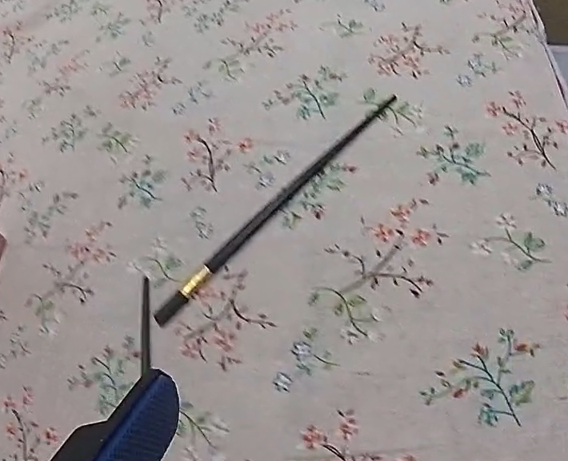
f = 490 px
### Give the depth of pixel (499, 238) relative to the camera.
around 235 mm

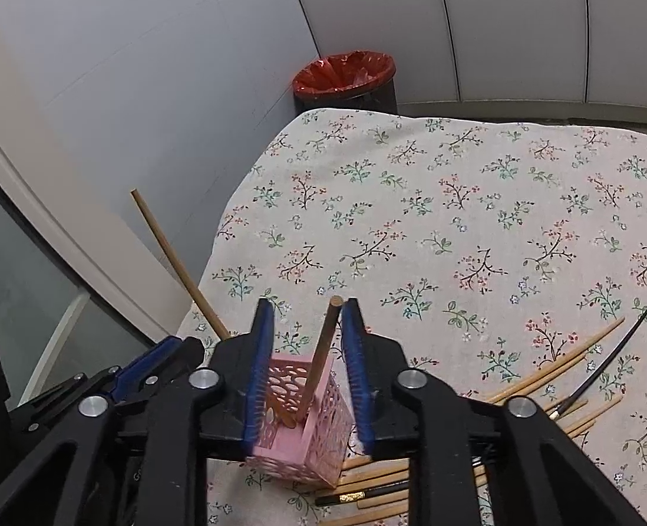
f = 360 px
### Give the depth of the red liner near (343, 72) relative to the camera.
around 864 mm

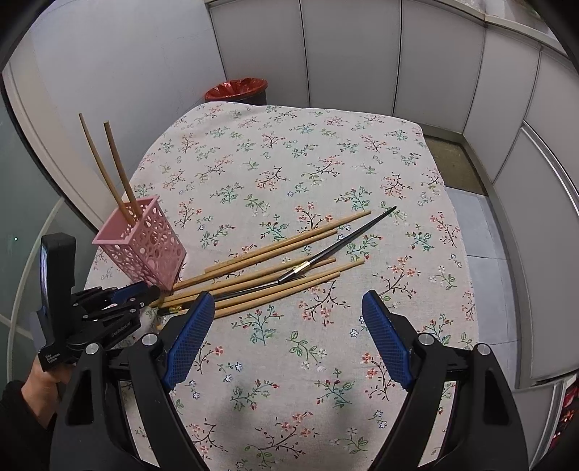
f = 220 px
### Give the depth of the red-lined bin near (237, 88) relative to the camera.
around 801 mm

